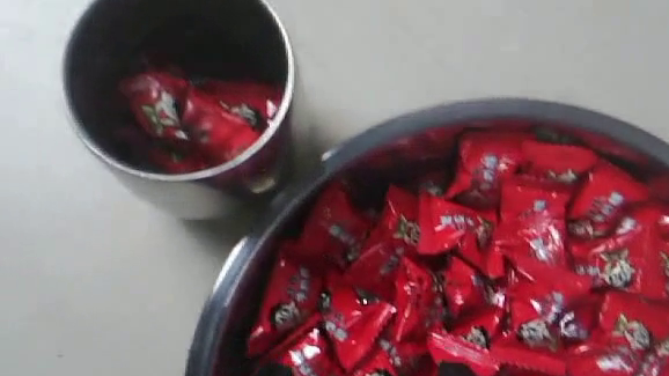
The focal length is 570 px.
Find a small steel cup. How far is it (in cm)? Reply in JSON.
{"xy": [229, 38], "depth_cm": 19.7}
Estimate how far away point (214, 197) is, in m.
0.180
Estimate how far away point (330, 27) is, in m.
0.247
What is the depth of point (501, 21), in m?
0.254
